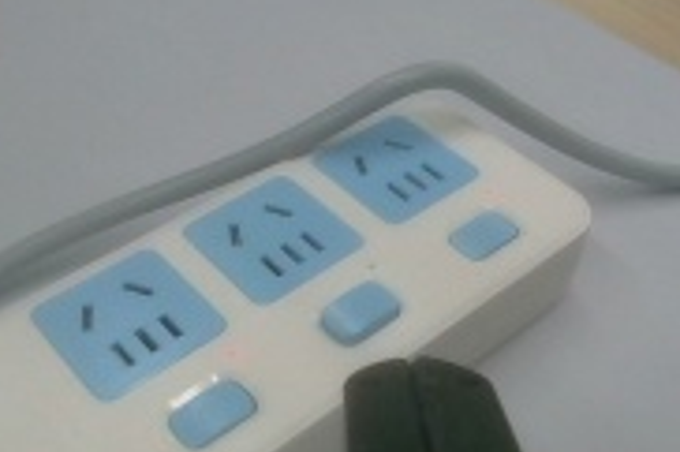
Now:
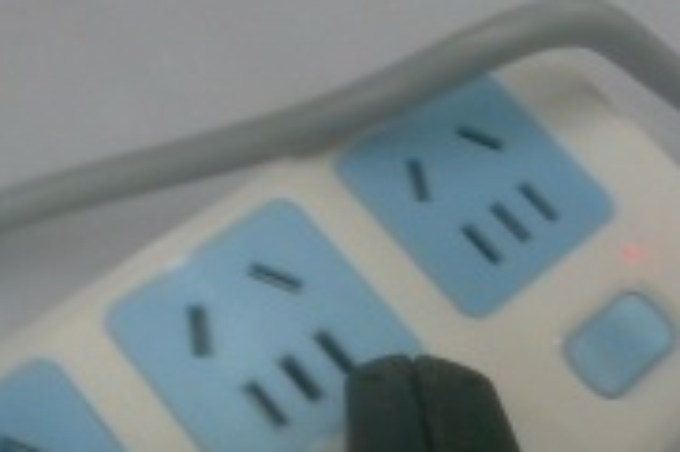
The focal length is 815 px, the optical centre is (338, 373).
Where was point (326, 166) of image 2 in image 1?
[307, 161]
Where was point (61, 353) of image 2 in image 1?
[159, 246]
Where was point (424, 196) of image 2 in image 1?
[364, 172]
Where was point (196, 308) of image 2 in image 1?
[233, 225]
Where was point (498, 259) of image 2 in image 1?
[408, 198]
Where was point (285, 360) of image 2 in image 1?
[283, 246]
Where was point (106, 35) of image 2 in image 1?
[181, 136]
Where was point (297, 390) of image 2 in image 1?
[289, 259]
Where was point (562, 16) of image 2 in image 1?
[430, 70]
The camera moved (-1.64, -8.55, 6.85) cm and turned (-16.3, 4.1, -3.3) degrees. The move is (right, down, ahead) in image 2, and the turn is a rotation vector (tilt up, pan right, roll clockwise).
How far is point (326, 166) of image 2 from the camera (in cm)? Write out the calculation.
In image 1: (307, 161)
Lens distortion: small
Corrected for the turn = (307, 161) rotated by (16.3, -4.1, 3.3) degrees = (261, -120)
Shift in y = -120 − 166 = -286 px
Pixels from centre = -120 − 373 = -493 px
Depth = (focal length × move down − pixels from centre × move ahead) ÷ shift = (815 × (-8.55) − (-493) × 6.85) ÷ (-286) = (-6968.25 − (-3377.05)) ÷ (-286) = -3591.2 ÷ (-286) = 12.6 cm
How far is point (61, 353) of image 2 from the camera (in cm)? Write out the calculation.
In image 1: (159, 246)
Lens distortion: small
Corrected for the turn = (159, 246) rotated by (16.3, -4.1, 3.3) degrees = (92, -29)
Shift in y = -29 − 353 = -382 px
Pixels from centre = -29 − 373 = -402 px
Depth = (focal length × move down − pixels from centre × move ahead) ÷ shift = (815 × (-8.55) − (-402) × 6.85) ÷ (-382) = (-6968.25 − (-2753.7)) ÷ (-382) = -4214.55 ÷ (-382) = 11.0 cm
